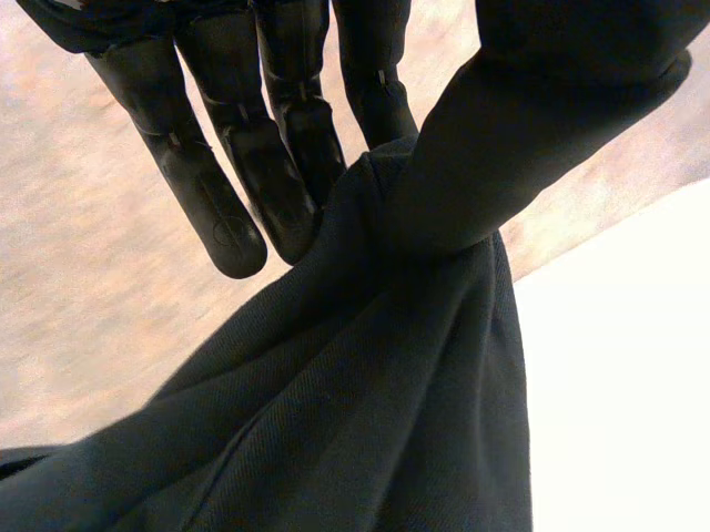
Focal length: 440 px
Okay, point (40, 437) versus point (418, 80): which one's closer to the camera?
point (40, 437)
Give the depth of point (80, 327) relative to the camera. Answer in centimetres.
45.3 centimeters
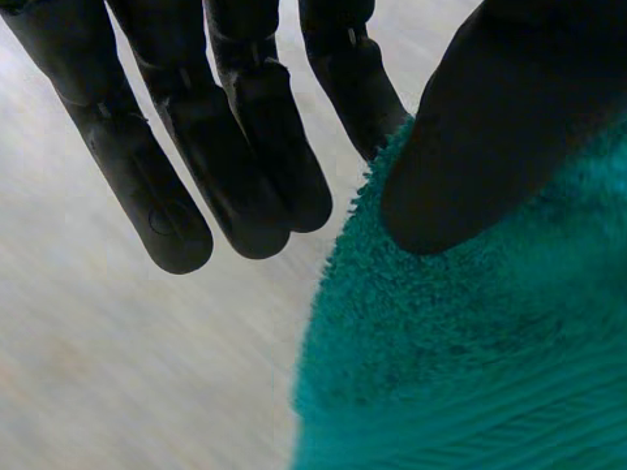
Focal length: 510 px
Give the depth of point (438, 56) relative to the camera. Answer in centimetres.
72.7 centimeters
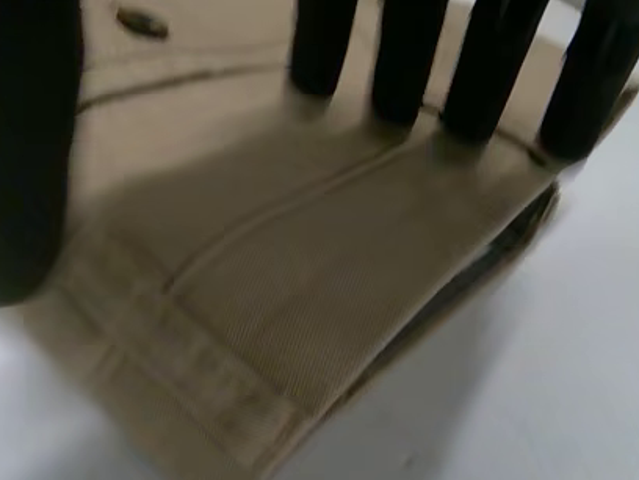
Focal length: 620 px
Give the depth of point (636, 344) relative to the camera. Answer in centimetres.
21.9 centimeters
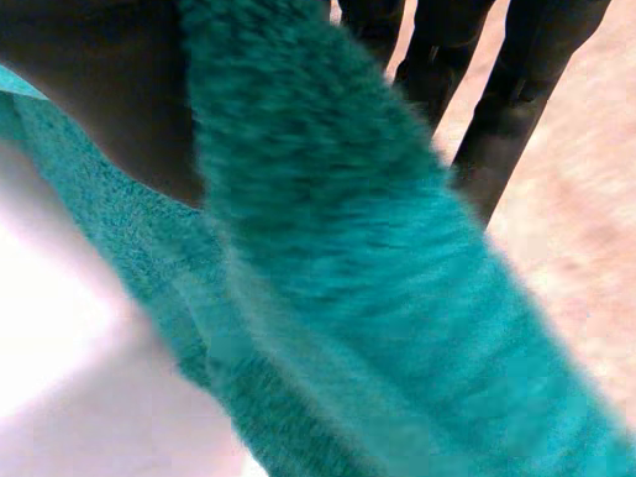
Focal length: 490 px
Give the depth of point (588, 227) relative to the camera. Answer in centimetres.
62.1 centimeters
